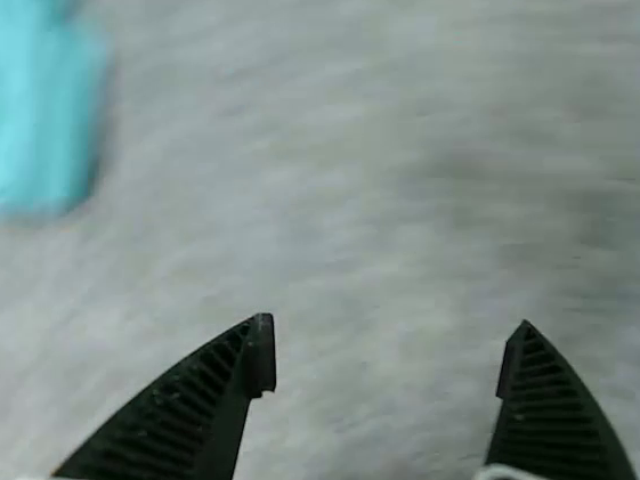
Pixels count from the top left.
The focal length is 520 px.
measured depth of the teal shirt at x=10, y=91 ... 20 cm
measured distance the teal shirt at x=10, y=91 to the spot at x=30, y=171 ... 3 cm
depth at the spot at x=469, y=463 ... 25 cm
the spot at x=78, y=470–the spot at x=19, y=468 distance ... 20 cm
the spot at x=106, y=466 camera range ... 8 cm
